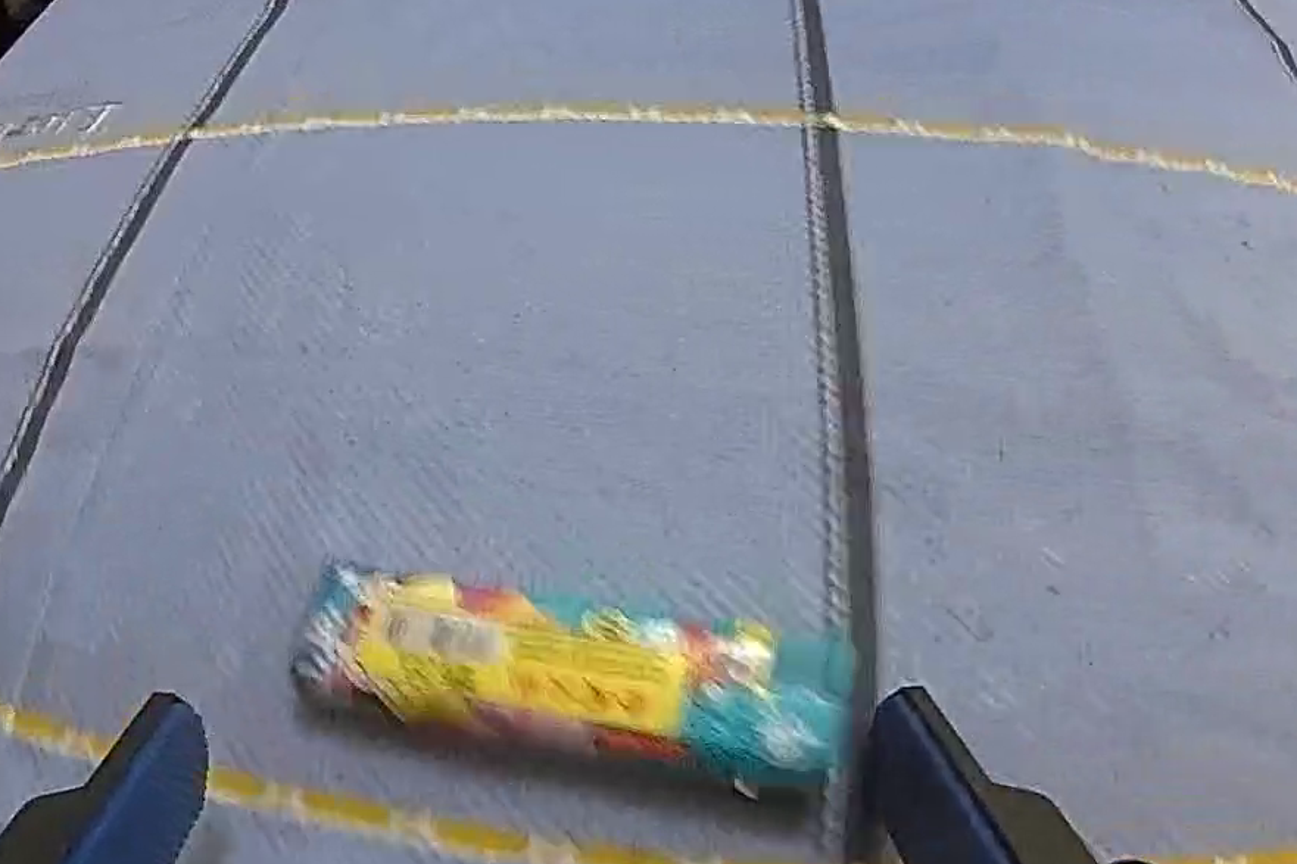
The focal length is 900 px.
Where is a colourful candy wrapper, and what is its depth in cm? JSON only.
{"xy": [577, 686], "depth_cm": 11.9}
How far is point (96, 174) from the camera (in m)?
0.227
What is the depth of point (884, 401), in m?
0.148
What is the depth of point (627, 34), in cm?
21.9
